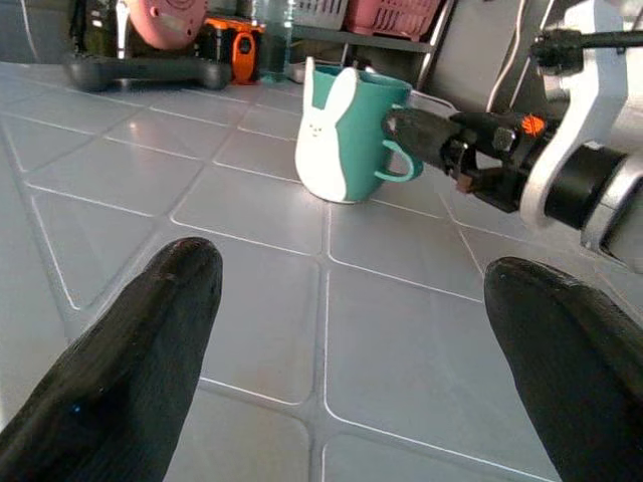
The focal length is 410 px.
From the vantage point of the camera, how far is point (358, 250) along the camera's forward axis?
278 millimetres

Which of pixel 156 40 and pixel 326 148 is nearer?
pixel 326 148

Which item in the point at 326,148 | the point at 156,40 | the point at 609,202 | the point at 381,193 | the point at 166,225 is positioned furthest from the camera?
the point at 156,40

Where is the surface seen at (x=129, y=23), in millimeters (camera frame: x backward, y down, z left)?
(-579, -309, 279)

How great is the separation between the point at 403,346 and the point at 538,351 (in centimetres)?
13.2

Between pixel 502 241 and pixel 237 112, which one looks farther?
pixel 237 112

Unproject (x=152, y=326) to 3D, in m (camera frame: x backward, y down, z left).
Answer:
(-0.065, 0.014, 0.027)

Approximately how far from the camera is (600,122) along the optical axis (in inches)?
8.33

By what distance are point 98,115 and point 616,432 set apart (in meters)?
0.471

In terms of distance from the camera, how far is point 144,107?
45.9 cm

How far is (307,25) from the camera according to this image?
78.7 centimetres

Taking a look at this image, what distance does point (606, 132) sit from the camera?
217 millimetres

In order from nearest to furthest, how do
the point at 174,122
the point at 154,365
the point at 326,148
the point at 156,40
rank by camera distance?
the point at 154,365 < the point at 326,148 < the point at 174,122 < the point at 156,40

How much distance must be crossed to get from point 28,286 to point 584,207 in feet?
0.921

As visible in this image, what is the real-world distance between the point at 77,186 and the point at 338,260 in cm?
18.9

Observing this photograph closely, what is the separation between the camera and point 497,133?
23.9 centimetres

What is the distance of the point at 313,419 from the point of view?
162 millimetres

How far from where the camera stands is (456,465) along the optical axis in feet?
0.515

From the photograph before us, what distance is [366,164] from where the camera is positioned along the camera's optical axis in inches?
12.29

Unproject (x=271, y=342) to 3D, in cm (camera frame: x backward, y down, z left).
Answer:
(-19.2, 4.8, 2.5)

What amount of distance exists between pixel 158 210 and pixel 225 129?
0.654 ft

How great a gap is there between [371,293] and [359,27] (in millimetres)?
789

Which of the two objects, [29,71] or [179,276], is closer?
[179,276]
